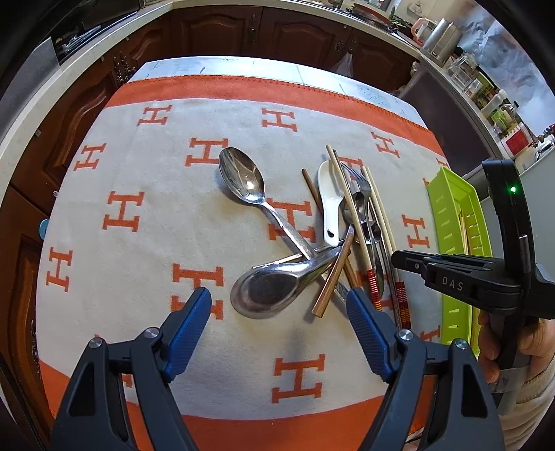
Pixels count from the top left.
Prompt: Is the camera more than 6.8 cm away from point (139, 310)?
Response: Yes

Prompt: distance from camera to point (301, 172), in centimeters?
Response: About 23.0 cm.

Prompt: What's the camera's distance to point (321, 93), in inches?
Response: 11.9 in or so.

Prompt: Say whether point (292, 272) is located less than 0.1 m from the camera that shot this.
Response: No

